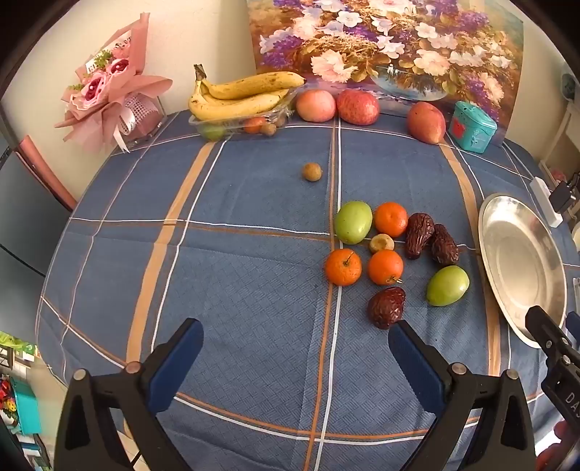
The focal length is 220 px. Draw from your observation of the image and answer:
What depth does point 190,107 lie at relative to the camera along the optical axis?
30.5 cm

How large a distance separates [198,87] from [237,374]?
1.494 feet

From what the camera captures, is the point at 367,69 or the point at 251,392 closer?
the point at 251,392

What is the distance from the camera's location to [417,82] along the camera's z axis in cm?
28.5

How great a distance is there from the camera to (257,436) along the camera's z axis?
0.511 ft

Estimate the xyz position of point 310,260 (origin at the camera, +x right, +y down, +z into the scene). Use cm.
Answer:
(1.8, 0.6, 23.5)

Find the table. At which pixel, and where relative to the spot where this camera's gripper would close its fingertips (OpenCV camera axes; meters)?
(254, 275), offset (-0.041, -0.012, 0.102)

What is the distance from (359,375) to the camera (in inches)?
6.99

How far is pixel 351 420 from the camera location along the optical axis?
0.157 m

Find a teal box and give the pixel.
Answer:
(471, 127)

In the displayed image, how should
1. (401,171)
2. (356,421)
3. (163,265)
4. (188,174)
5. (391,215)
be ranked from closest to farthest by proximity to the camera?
(356,421)
(391,215)
(163,265)
(401,171)
(188,174)

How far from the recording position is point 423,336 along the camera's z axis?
18.6 cm

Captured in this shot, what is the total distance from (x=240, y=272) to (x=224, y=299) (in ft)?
0.114

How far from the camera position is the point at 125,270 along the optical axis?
0.252 m

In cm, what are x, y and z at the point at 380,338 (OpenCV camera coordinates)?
(8.4, 8.1, 19.1)

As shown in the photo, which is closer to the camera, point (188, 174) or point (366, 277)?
point (366, 277)

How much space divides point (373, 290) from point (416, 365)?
147mm

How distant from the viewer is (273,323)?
0.685 ft

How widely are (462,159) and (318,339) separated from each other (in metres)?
0.386

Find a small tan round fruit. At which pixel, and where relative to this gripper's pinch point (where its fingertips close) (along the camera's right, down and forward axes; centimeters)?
(381, 243), offset (9.2, -4.6, 8.7)

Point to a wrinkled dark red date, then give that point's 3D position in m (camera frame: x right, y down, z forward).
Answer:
(386, 307), at (0.081, 0.046, 0.178)
